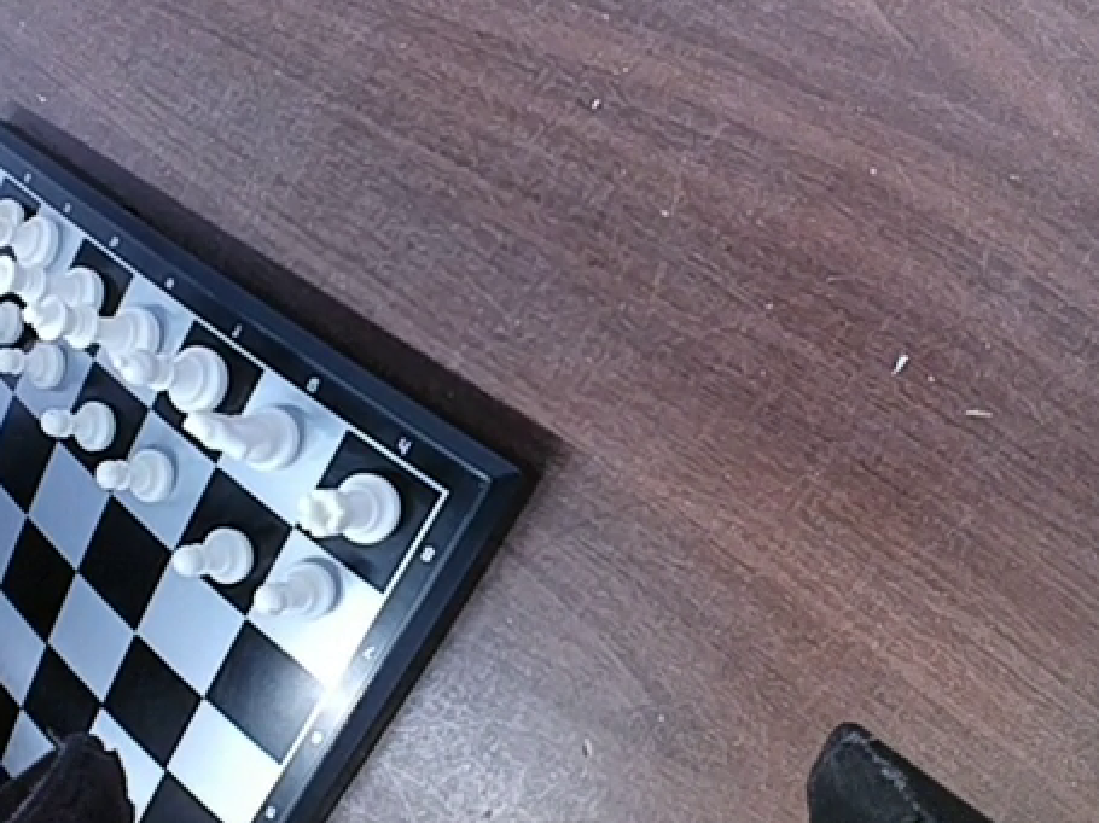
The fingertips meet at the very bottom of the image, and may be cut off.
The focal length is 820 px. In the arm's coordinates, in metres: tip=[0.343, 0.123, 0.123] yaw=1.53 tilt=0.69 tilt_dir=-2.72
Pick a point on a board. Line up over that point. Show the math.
Board: at (1, 604)
Going straight down, the gripper lands at: (622, 646)
Offset right in the image ≈ -0.216 m
Offset up in the image ≈ -0.002 m
Image right, in the arm's axes = (cos(yaw), sin(yaw)) = (cos(1.53), sin(1.53)) = (0.041, 0.999)
Image up, in the arm's axes = (-sin(yaw), cos(yaw)) = (-0.999, 0.041)
Move = offset right × image right + offset up × image up = -0.216 × (0.041, 0.999) + (-0.002) × (-0.999, 0.041) = (-0.007, -0.216) m
Target = tip + move = (0.343, 0.123) + (-0.007, -0.216) = (0.336, -0.093) m
Length of the move = √((-0.007)² + (-0.216)²) = 0.216 m
Lined up to begin with (within 0.02 m)? 0.216 ≥ 0.02, so no
